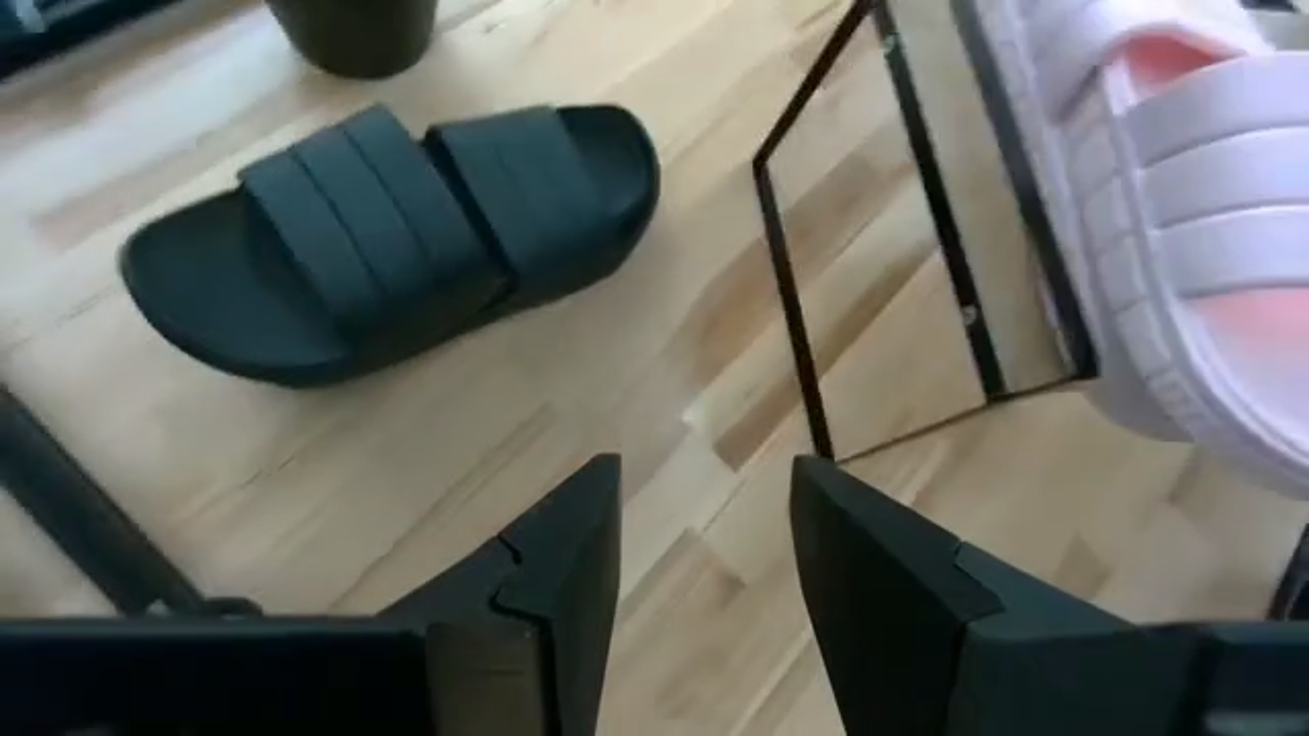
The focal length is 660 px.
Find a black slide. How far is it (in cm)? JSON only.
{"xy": [383, 242], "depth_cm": 27.2}
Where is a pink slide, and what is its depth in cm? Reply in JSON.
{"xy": [1156, 95], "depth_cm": 21.0}
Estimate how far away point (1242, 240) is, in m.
0.185
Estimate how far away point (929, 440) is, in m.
0.421
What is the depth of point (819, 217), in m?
0.446
